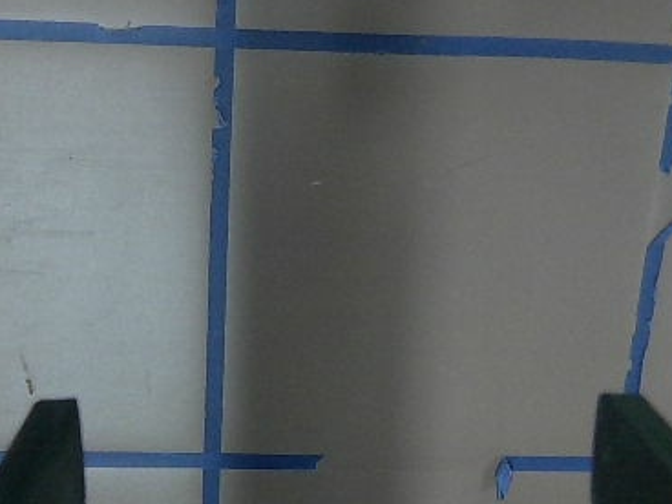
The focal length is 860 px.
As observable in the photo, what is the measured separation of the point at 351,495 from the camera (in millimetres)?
508

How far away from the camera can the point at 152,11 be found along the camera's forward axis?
16.40 inches

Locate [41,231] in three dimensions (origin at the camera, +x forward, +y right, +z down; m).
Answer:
(0.441, -0.155, -0.011)

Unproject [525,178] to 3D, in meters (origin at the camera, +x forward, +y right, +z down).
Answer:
(0.463, 0.100, -0.040)

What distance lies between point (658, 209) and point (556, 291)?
7.0 centimetres

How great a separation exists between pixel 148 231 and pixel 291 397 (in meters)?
0.124

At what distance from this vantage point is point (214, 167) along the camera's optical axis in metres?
0.442

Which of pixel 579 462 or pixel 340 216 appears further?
pixel 579 462

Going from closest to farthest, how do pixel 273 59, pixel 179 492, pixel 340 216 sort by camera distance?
pixel 273 59, pixel 340 216, pixel 179 492

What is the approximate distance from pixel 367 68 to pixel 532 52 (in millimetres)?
85

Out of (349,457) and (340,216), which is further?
(349,457)

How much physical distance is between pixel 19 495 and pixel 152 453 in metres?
0.389

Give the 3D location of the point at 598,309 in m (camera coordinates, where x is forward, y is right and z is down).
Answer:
(0.490, 0.145, 0.032)

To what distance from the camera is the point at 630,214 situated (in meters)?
0.476

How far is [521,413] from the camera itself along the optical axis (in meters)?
0.504

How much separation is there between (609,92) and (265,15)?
0.602 feet

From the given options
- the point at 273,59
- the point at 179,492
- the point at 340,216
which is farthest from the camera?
the point at 179,492

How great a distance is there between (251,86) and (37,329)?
0.176 m

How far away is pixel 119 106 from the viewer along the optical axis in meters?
0.428

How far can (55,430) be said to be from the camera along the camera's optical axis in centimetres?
12.9

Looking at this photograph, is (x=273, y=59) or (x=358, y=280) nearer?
(x=273, y=59)

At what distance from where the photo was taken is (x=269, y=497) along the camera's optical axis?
0.503 meters

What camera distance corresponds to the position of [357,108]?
1.452ft
